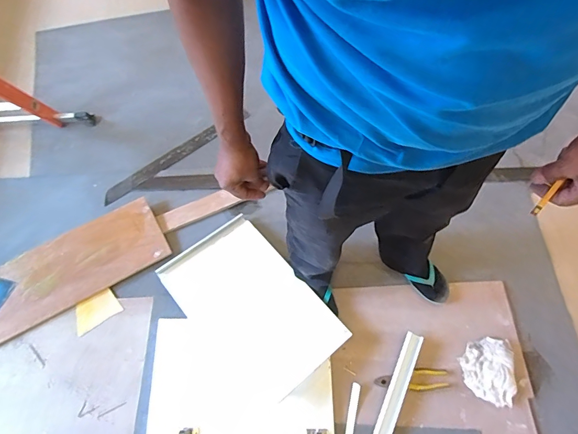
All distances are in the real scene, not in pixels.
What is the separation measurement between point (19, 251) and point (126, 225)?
14.92 inches

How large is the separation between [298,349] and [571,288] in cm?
93.0

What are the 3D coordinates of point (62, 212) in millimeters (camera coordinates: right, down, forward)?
(-816, -18, 1325)

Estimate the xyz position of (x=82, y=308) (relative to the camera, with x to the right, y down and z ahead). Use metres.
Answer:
(-0.673, 0.297, 1.202)

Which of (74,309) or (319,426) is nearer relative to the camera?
(319,426)

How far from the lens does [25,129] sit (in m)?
1.478

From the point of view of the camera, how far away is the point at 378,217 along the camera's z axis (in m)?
0.644

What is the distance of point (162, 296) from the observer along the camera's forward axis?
1.215 metres

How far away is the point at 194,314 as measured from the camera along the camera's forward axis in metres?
1.155

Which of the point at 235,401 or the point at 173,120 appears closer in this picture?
the point at 235,401

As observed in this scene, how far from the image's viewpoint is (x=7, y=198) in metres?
1.375

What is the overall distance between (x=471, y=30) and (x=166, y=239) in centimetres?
119.2

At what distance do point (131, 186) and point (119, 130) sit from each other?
0.853ft

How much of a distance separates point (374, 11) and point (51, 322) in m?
1.322

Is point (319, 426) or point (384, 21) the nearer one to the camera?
point (384, 21)

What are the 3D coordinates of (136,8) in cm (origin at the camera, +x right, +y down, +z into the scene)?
(-71.0, -97.1, 173.7)

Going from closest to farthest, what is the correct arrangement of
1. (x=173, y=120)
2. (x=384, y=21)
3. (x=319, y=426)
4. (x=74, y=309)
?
(x=384, y=21), (x=319, y=426), (x=74, y=309), (x=173, y=120)

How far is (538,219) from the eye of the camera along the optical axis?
1366 millimetres

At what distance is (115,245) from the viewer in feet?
4.146

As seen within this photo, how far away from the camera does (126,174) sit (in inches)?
55.08

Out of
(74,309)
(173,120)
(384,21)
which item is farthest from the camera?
(173,120)

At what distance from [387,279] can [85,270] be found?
3.267ft

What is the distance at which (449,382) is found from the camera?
115.8 cm
